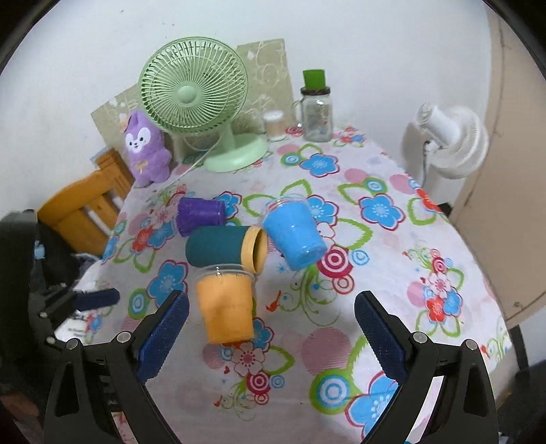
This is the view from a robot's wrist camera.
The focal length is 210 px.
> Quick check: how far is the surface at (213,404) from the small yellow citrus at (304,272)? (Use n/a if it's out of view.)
n/a
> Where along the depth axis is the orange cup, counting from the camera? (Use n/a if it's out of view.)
21 centimeters
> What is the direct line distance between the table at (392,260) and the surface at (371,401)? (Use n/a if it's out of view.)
19 centimeters
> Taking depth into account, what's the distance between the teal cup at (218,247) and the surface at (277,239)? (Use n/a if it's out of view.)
8 centimeters
